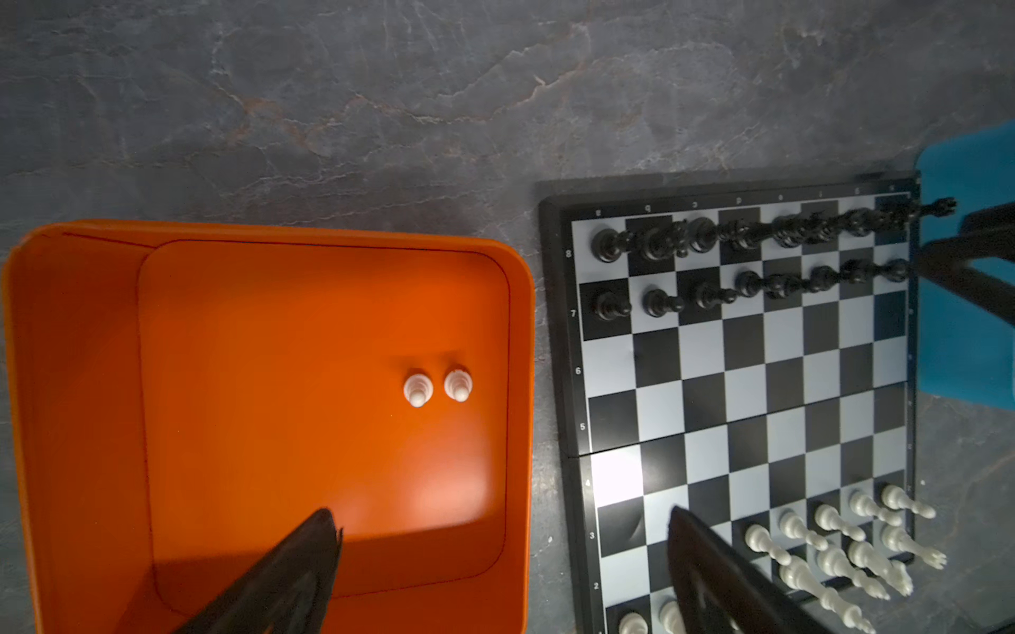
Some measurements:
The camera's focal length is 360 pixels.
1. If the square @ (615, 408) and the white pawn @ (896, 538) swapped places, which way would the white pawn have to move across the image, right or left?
Left
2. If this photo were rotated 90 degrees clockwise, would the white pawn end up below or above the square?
Below
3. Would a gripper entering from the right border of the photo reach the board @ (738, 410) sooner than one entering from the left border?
Yes
